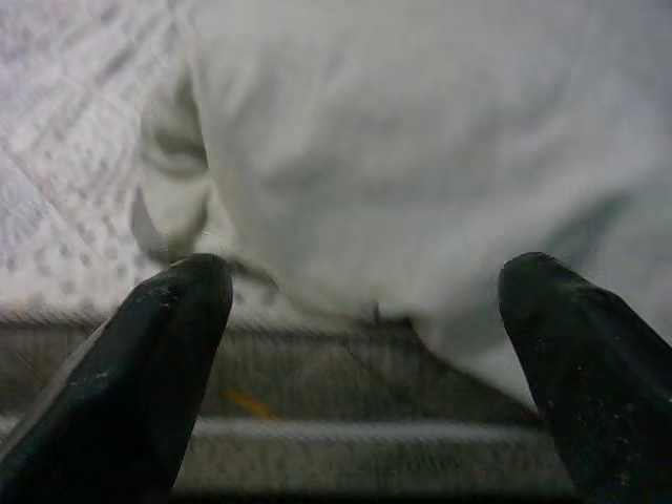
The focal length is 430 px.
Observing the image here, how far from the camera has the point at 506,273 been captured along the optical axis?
99mm

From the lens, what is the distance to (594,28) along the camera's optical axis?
19.2cm

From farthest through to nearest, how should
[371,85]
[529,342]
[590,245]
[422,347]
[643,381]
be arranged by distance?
[422,347], [371,85], [590,245], [529,342], [643,381]

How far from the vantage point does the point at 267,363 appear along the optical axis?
24.2cm

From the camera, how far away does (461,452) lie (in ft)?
0.98

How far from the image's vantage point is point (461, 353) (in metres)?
0.21

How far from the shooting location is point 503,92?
18.5cm

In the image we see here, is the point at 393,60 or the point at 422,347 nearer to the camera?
the point at 393,60

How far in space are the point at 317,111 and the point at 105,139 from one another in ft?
0.81

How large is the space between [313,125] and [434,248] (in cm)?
8.2

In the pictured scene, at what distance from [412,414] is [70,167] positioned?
12.22 inches

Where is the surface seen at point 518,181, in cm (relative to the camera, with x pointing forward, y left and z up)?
(17.8, -7.4, 2.9)

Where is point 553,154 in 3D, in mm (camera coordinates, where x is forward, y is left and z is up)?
(174, -87, 40)

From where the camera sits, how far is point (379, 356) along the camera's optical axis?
0.790ft

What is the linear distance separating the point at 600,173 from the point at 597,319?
12.4 centimetres

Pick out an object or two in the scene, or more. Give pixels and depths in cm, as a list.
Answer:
- pillow [420,147]: 19.3 cm

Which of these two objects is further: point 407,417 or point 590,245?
point 407,417

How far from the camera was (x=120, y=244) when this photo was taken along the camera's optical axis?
27.5 cm
